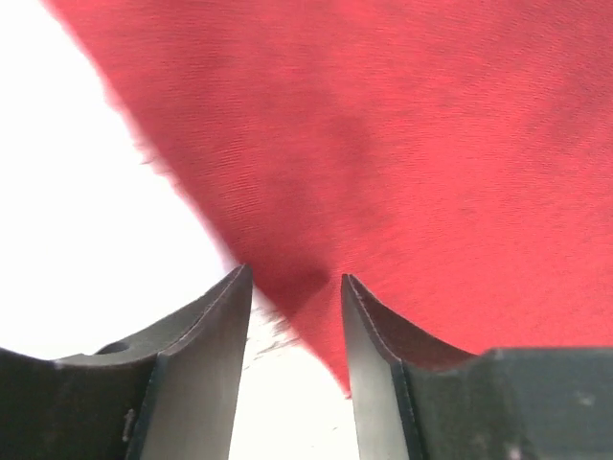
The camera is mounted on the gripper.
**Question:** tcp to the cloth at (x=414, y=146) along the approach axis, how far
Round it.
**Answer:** 4 cm

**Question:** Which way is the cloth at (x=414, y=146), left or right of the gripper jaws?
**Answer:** right

